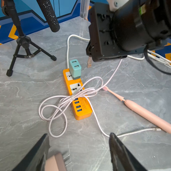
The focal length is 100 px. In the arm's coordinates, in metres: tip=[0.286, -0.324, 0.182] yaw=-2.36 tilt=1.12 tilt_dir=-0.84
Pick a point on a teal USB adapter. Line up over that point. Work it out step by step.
Teal USB adapter: pixel (75, 68)
Spot straight below the gripper: (71, 151)
Error right in the image: about -0.001 m
Error up in the image: about 0.179 m
Image right, in the arm's axes = (cos(yaw), sin(yaw)) = (cos(-2.36), sin(-2.36)) = (-0.710, -0.704)
Image up, in the arm's axes = (-sin(yaw), cos(yaw)) = (0.704, -0.710)
Move = error right * image right + error up * image up = -0.001 * (-0.710, -0.704) + 0.179 * (0.704, -0.710) = (0.127, -0.126) m
Target = tip + move = (0.286, -0.324) + (0.127, -0.126) = (0.413, -0.450) m
Length of the move = sqrt(0.127^2 + (-0.126)^2) = 0.179 m
Already lined up (within 0.02 m)? 0.179 >= 0.02, so no
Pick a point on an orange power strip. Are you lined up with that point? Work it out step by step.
Orange power strip: pixel (81, 114)
Spot straight below the gripper: (71, 151)
Error right in the image: about 0.020 m
Error up in the image: about 0.075 m
Image right, in the arm's axes = (cos(yaw), sin(yaw)) = (cos(-2.36), sin(-2.36)) = (-0.710, -0.704)
Image up, in the arm's axes = (-sin(yaw), cos(yaw)) = (0.704, -0.710)
Move = error right * image right + error up * image up = 0.020 * (-0.710, -0.704) + 0.075 * (0.704, -0.710) = (0.039, -0.067) m
Target = tip + move = (0.286, -0.324) + (0.039, -0.067) = (0.325, -0.391) m
Length of the move = sqrt(0.039^2 + (-0.067)^2) = 0.078 m
Lined up (within 0.02 m)? 0.078 >= 0.02, so no
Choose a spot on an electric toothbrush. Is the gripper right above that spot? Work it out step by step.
Electric toothbrush: pixel (138, 109)
Spot straight below the gripper: (71, 151)
Error right in the image: about 0.193 m
Error up in the image: about 0.098 m
Image right, in the arm's axes = (cos(yaw), sin(yaw)) = (cos(-2.36), sin(-2.36)) = (-0.710, -0.704)
Image up, in the arm's axes = (-sin(yaw), cos(yaw)) = (0.704, -0.710)
Move = error right * image right + error up * image up = 0.193 * (-0.710, -0.704) + 0.098 * (0.704, -0.710) = (-0.068, -0.205) m
Target = tip + move = (0.286, -0.324) + (-0.068, -0.205) = (0.218, -0.529) m
Length of the move = sqrt((-0.068)^2 + (-0.205)^2) = 0.216 m
Lined up (within 0.02 m)? 0.216 >= 0.02, so no
